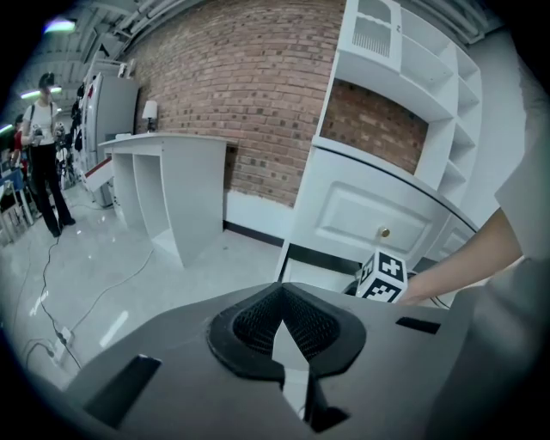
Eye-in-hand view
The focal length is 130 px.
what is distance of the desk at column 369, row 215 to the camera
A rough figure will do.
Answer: 0.24 m
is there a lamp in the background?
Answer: yes, there is
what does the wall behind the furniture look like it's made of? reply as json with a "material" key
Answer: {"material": "brick"}
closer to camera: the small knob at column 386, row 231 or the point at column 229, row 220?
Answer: The small knob at column 386, row 231
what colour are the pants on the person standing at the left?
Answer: black
